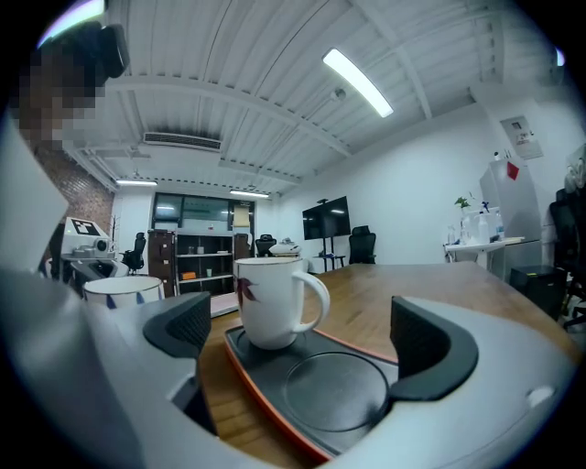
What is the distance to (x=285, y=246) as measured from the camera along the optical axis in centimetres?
281.1

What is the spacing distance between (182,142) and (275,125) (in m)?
1.709

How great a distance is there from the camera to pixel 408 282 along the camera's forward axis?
0.328 meters

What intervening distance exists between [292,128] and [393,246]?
2.826m

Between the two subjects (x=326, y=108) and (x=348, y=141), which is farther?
(x=348, y=141)

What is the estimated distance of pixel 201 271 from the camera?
5.787ft

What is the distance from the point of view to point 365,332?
0.507ft

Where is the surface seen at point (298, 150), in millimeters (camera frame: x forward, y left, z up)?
(2940, -50, 1846)

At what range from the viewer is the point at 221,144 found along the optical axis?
7.160ft

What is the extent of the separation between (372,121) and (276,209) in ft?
13.403

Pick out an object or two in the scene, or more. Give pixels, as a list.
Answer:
- tray [257,392]

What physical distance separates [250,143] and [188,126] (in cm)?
129.2

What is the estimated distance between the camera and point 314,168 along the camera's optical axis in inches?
146.34

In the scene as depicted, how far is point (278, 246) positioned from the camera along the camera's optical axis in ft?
9.252

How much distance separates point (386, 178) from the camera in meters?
2.185

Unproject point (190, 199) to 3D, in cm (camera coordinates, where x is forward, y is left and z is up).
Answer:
(405.9, 365.5, 107.5)

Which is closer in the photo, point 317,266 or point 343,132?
point 343,132

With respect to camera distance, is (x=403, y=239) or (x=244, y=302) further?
(x=403, y=239)
